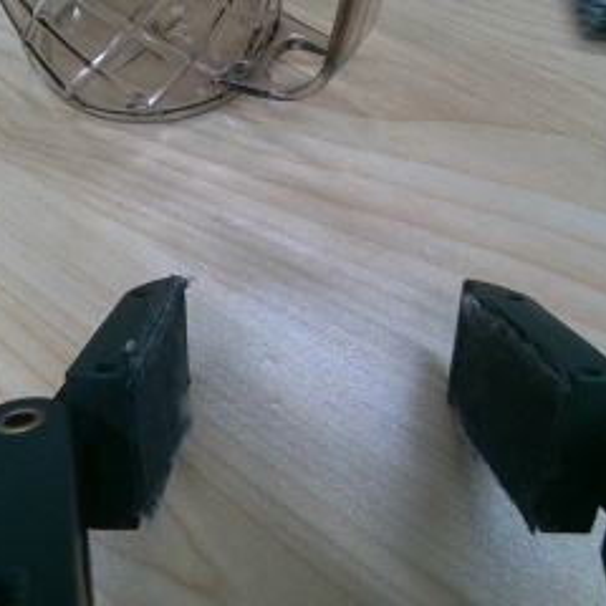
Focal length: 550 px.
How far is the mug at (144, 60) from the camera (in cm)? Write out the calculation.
True size ≈ 7.5 cm
Endpoints: (34, 60), (344, 60)
Size in pixels = 344 − 34 = 310 px
Distance = focal length × true size ÷ size in pixels = 550 × 7.5 ÷ 310 = 13.3 cm
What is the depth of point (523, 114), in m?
0.146
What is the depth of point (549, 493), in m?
0.069
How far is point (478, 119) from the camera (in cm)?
14.5
